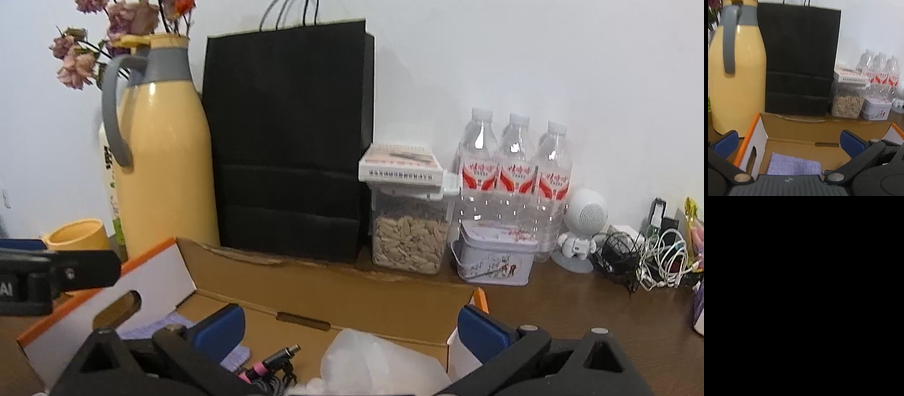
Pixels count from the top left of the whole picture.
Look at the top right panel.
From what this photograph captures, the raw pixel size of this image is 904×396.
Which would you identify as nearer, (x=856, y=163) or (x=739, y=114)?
(x=856, y=163)

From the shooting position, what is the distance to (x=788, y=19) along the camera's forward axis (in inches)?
15.81

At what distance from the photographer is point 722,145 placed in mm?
103

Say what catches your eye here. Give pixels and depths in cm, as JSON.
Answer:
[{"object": "open cardboard box", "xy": [825, 131], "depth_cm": 35.5}, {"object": "black paper bag", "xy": [799, 60], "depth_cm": 44.2}, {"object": "folded purple cloth", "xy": [793, 165], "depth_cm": 28.0}, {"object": "yellow thermos jug", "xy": [737, 68], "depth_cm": 28.1}]

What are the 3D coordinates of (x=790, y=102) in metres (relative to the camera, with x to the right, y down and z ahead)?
(-0.046, 0.015, 0.481)

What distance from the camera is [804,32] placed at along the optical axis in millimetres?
415

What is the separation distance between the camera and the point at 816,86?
0.47 meters

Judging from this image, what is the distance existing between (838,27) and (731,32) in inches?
11.45

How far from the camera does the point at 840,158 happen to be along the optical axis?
330 millimetres

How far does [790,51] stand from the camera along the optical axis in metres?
0.43

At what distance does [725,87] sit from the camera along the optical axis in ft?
0.95

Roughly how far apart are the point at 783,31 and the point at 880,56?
382 millimetres

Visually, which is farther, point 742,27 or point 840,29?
point 840,29

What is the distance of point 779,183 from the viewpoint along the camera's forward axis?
57mm

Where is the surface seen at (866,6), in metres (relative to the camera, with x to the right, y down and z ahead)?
(0.238, -0.341, 0.501)

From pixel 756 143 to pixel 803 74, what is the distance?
248mm

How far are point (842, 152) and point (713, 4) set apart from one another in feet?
1.53

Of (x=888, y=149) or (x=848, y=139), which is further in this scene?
(x=848, y=139)
